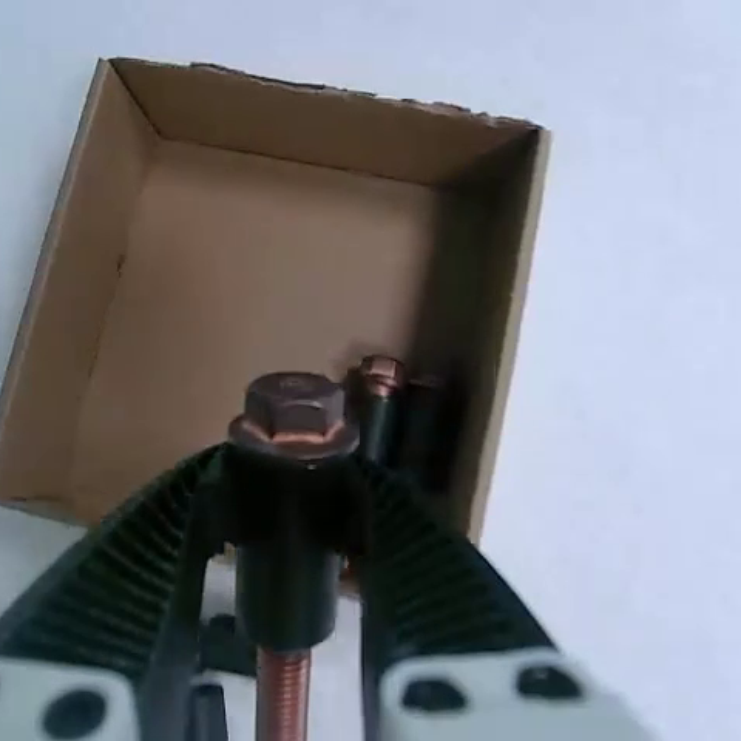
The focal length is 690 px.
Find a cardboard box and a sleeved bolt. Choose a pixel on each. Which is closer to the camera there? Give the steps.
Cardboard box: pixel (84, 295), depth ≈ 25.3 cm
Sleeved bolt: pixel (292, 414), depth ≈ 11.9 cm
Comparison: 11.9 < 25.3
Answer: sleeved bolt
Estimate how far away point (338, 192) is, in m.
0.275
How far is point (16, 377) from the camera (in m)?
0.223
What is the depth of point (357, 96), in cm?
22.8
